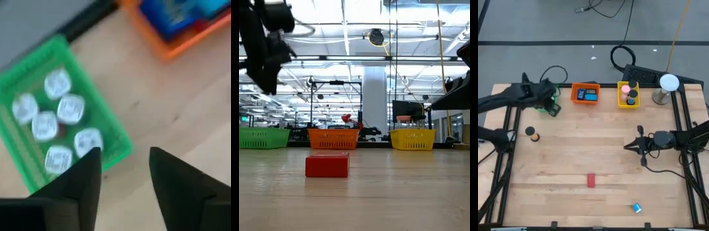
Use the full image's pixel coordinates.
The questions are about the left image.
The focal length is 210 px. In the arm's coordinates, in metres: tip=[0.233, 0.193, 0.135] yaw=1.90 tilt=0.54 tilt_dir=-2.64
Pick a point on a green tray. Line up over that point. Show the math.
Green tray: at (20, 66)
Going straight down, the gripper lands at: (126, 155)
Gap right in the image ≈ -0.119 m
Gap up in the image ≈ 0.100 m
Image right, in the arm's axes = (cos(yaw), sin(yaw)) = (cos(1.90), sin(1.90)) = (-0.323, 0.946)
Image up, in the arm's axes = (-sin(yaw), cos(yaw)) = (-0.946, -0.323)
Move = gap right × image right + gap up × image up = -0.119 × (-0.323, 0.946) + 0.100 × (-0.946, -0.323) = (-0.056, -0.145) m
New position = tip + move = (0.233, 0.193) + (-0.056, -0.145) = (0.177, 0.048) m
Length of the move = √((-0.056)² + (-0.145)²) = 0.155 m
Lined up already (within 0.02 m)? 0.155 ≥ 0.02, so no
